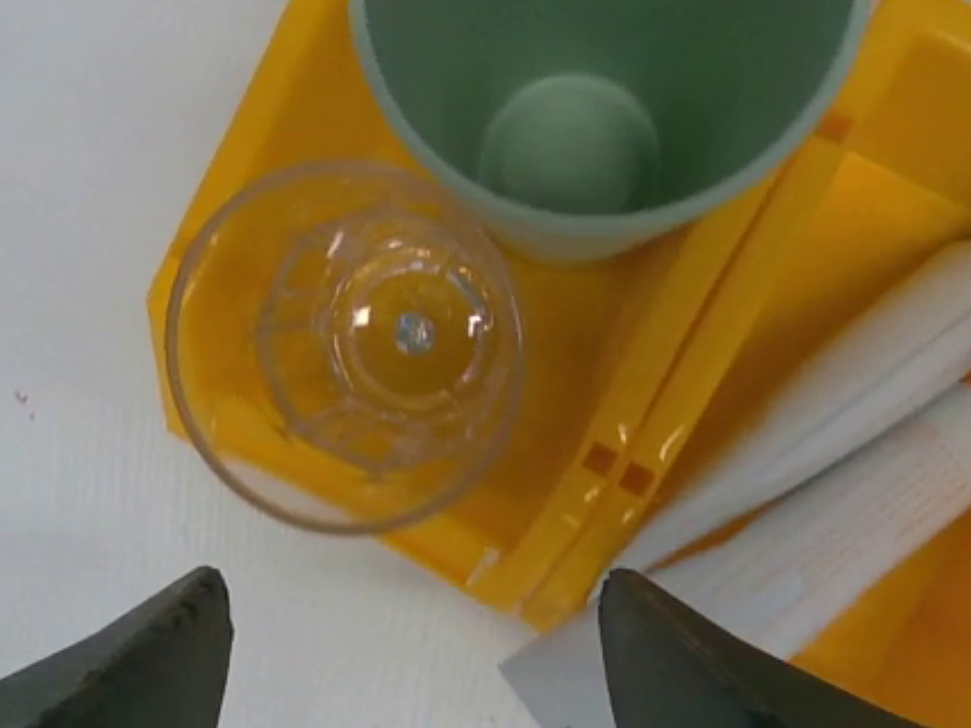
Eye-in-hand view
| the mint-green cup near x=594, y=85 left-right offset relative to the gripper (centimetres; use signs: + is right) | 5.2 |
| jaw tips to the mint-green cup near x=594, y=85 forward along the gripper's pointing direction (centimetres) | 18.0 |
